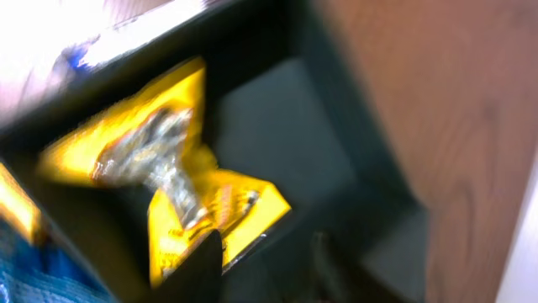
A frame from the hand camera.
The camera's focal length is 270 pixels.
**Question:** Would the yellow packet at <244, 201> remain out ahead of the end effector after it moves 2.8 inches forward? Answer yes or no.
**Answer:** yes

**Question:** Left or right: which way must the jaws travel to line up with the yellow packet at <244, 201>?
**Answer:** left

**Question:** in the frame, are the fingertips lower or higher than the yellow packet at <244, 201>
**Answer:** lower

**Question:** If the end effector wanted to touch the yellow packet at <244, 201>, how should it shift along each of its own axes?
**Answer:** 0.7 inches left, 1.9 inches down, 3.8 inches forward

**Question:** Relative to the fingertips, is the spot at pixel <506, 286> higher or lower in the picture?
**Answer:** lower

